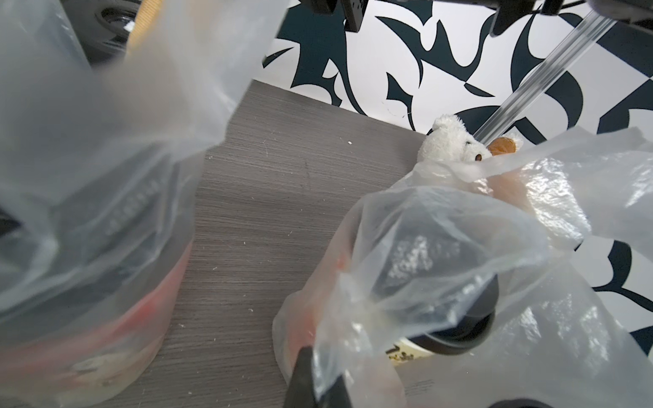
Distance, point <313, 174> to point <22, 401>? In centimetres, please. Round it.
roughly 36 centimetres
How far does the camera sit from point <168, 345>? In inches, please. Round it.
roughly 9 inches
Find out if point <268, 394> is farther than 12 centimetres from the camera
yes
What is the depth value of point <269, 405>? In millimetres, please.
roughly 235 millimetres
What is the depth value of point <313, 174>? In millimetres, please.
roughly 437 millimetres
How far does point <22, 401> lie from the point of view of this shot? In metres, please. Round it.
roughly 0.17 metres
